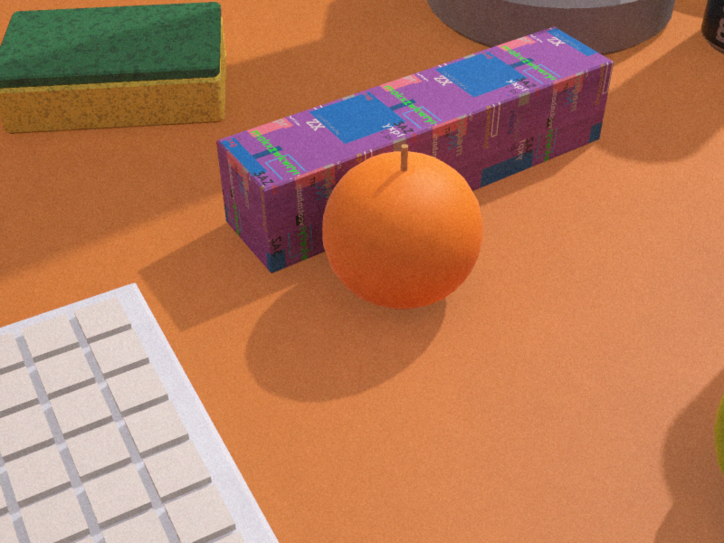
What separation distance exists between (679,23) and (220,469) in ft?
1.280

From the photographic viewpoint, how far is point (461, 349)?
358mm

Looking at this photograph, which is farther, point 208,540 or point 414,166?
point 414,166

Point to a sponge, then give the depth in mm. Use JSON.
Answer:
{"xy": [112, 68], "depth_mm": 453}

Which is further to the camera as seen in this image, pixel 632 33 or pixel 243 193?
pixel 632 33

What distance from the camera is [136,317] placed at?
0.352 metres

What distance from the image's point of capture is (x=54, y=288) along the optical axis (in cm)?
38.5

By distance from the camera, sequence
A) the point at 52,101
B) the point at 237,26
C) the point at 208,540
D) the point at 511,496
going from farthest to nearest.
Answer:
the point at 237,26
the point at 52,101
the point at 511,496
the point at 208,540

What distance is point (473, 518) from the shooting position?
30.4cm

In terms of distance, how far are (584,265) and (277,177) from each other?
12.9 cm

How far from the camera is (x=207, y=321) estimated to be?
370 millimetres

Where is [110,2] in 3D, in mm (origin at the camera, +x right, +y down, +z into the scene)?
(-148, -159, 574)

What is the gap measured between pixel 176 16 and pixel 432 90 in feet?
0.506

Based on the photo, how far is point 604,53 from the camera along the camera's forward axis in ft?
1.705

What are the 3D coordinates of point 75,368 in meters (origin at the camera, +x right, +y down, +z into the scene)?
(-0.097, 0.033, 0.329)

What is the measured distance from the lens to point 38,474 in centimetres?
29.6

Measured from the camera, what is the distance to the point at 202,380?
348mm

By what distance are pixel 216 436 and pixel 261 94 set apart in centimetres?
23.2
